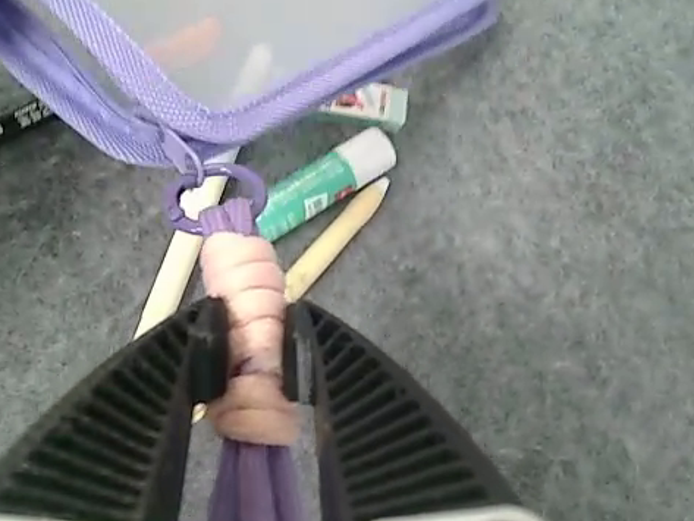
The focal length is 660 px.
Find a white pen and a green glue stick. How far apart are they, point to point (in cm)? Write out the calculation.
White pen: at (173, 279), depth ~ 26.3 cm
Green glue stick: at (322, 187), depth ~ 26.9 cm
Difference across the image ~ 7.0 cm
Depth difference = 26.9 - 26.3 = 0.6 cm
Distance = sqrt(difference across the image**2 + depth difference**2) = sqrt(7.0**2 + 0.6**2) = 7.0 cm
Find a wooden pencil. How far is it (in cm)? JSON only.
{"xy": [336, 238], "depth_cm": 27.5}
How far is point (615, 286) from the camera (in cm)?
30.0
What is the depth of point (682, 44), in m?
0.333
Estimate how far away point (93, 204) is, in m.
0.272
